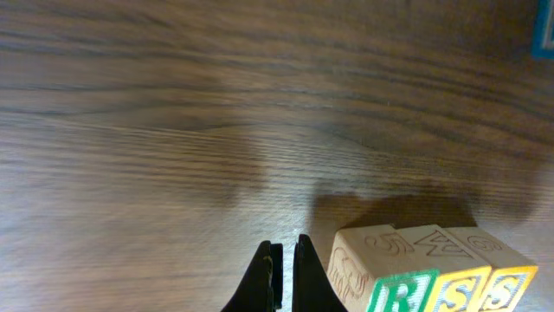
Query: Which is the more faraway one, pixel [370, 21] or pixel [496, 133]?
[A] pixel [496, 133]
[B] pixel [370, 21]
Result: A
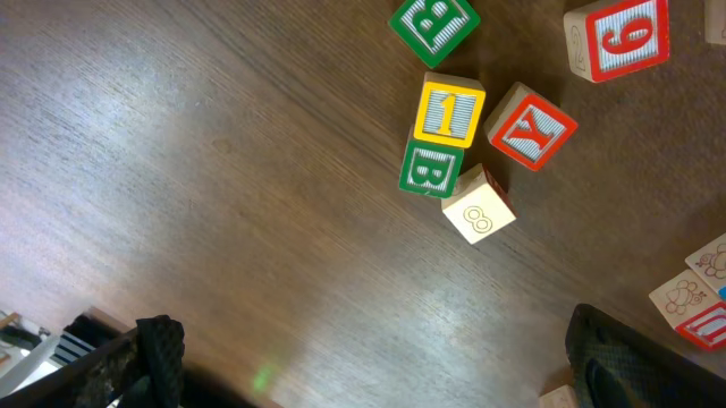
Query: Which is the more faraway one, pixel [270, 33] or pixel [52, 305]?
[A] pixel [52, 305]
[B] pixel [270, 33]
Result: A
